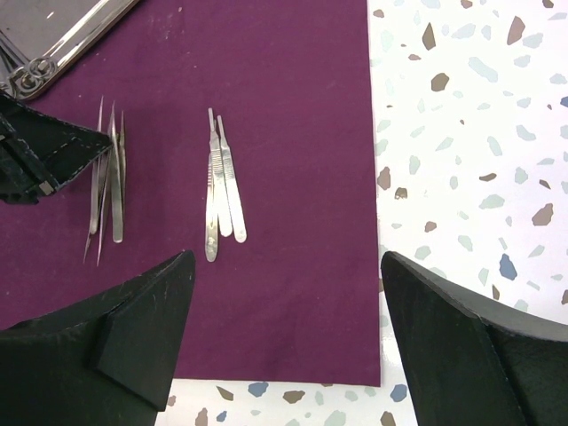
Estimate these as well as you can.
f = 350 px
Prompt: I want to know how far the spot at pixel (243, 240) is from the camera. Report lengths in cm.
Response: I'd say 32.0 cm.

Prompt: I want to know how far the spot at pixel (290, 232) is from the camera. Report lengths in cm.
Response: I'd say 31.4 cm.

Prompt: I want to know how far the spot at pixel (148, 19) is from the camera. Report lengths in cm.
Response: I'd say 36.2 cm.

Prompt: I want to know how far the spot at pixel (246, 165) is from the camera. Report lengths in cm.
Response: I'd say 32.7 cm.

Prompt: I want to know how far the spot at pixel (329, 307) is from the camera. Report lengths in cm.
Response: I'd say 30.2 cm.

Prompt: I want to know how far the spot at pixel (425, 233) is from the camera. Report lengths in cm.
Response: I'd say 29.8 cm.

